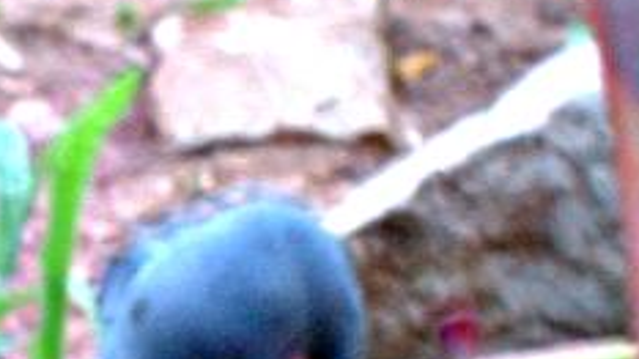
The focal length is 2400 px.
<question>Let me know the depth of the pale flat stone at column 281, row 56. (in centimeters)</question>
<answer>The camera is separated from the pale flat stone at column 281, row 56 by 35.0 cm.</answer>
